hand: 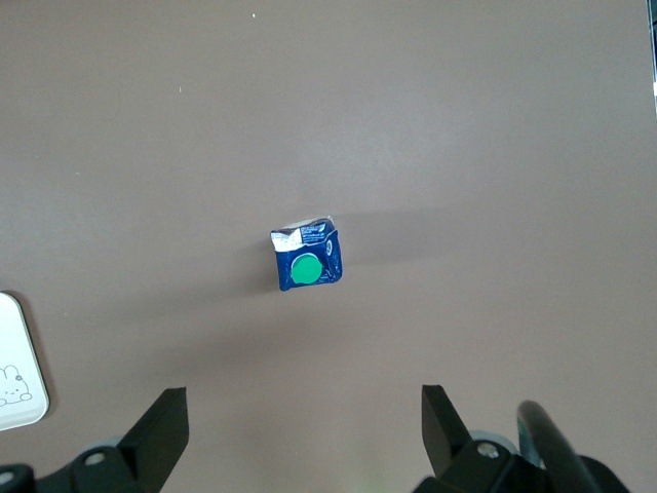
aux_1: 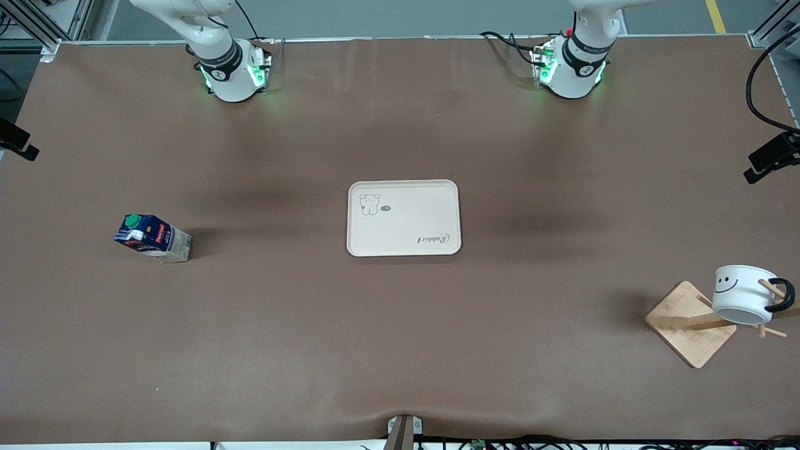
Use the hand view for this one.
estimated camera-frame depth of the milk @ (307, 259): 432 millimetres
